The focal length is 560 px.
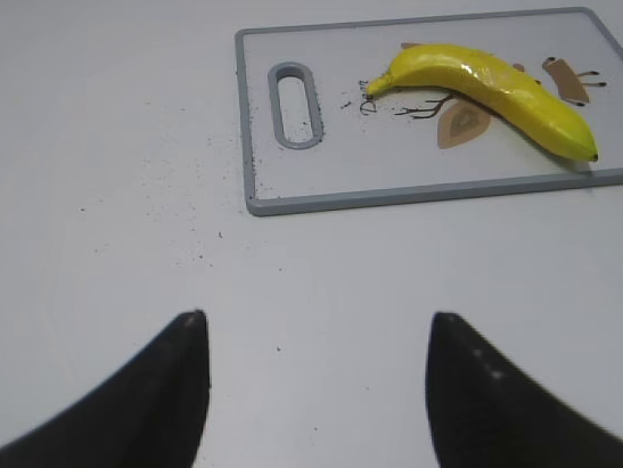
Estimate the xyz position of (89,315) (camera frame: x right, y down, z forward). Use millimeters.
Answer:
(-145, 53, 370)

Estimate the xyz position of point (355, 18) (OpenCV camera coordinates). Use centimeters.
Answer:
(4.5, -21.7, 55.5)

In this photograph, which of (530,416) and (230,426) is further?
(230,426)

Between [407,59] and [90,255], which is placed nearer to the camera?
[90,255]

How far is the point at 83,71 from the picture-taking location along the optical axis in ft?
1.701

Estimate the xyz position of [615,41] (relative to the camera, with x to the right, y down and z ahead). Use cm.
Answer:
(28.1, -17.8, 51.4)

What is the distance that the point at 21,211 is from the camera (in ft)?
1.387

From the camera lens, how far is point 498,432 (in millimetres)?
83

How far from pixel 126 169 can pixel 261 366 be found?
202mm

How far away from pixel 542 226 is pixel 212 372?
0.819ft

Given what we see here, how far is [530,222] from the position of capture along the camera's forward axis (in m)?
0.405

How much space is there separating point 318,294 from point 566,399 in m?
0.159

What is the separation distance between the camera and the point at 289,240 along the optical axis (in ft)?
1.318

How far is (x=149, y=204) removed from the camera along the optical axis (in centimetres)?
42.4

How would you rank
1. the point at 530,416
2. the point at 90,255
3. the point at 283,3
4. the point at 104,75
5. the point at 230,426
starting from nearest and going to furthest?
the point at 530,416
the point at 230,426
the point at 90,255
the point at 104,75
the point at 283,3

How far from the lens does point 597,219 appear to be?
405 mm

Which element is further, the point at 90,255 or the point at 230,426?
the point at 90,255

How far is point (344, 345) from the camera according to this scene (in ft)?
1.161

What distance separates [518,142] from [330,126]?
151mm

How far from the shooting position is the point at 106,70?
519 millimetres

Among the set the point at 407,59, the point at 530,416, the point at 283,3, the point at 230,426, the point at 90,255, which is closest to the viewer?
the point at 530,416

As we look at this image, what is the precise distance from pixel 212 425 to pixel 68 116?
0.303m
